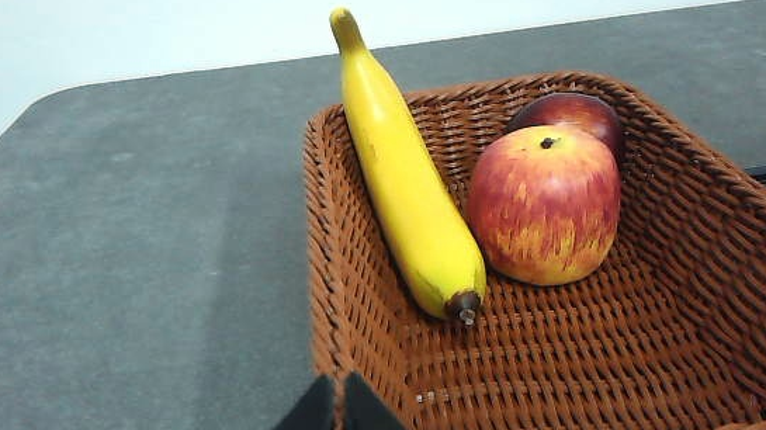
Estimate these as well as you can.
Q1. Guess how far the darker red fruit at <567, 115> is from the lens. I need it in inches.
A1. Approx. 13.0 in.

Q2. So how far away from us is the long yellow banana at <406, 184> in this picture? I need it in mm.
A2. Approx. 320 mm.

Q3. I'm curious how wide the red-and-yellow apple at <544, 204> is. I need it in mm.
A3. Approx. 67 mm.

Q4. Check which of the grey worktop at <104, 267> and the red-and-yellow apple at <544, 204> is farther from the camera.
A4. The grey worktop.

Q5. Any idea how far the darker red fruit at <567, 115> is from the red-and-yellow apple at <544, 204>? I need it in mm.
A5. Approx. 76 mm.

